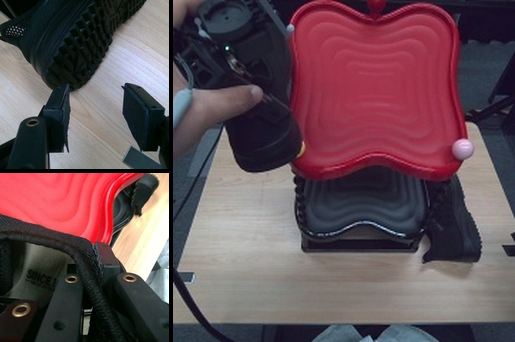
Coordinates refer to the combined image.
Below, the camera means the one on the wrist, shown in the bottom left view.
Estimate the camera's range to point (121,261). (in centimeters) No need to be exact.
53
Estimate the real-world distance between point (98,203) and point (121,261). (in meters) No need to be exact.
0.32
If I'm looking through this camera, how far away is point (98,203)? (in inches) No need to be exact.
10
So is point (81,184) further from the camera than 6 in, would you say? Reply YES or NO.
YES.
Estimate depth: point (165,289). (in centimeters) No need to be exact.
49
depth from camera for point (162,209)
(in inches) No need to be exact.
22
